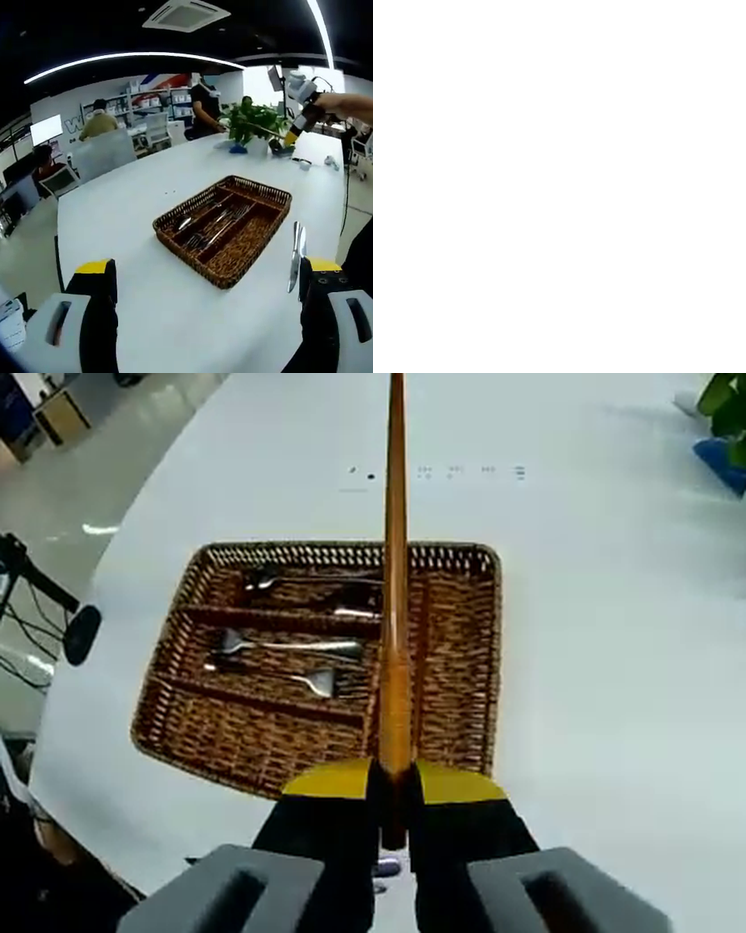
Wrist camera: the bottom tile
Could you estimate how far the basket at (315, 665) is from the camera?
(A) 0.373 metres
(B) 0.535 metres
A
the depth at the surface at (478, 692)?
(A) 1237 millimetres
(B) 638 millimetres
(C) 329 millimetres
C
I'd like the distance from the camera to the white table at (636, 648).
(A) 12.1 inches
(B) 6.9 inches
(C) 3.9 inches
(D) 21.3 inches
A
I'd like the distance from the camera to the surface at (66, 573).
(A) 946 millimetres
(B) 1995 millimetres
B
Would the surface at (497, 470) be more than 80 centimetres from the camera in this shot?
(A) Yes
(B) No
B
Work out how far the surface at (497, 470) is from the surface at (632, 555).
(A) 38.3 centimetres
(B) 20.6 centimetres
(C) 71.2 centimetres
B
